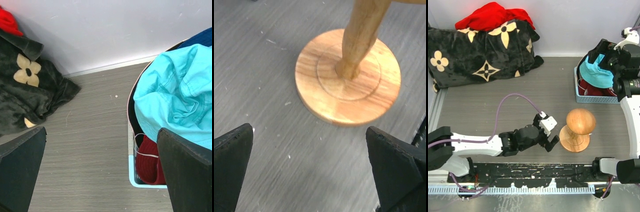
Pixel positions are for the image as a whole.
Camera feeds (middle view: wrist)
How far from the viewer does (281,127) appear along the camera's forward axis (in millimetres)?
271

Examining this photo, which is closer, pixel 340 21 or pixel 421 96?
pixel 421 96

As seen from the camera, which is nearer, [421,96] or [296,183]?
[296,183]

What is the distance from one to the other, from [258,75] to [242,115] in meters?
0.07

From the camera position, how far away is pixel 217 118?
270 mm

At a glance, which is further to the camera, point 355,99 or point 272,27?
point 272,27

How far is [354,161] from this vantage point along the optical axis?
0.856 ft

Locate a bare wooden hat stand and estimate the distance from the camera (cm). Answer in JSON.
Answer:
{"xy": [347, 77], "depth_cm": 27.1}

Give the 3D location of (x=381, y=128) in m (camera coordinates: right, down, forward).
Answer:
(0.088, 0.033, 0.278)

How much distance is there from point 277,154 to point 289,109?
0.219 ft

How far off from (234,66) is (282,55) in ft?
0.26

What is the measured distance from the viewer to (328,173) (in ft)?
0.83

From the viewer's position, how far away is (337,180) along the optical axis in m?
0.25

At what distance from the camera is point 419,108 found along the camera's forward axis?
0.29 m

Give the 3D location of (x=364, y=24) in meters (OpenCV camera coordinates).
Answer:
(0.042, -0.078, 0.184)

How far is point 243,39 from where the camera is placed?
0.32 m

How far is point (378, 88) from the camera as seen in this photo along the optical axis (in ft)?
0.91

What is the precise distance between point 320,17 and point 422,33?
0.592 feet
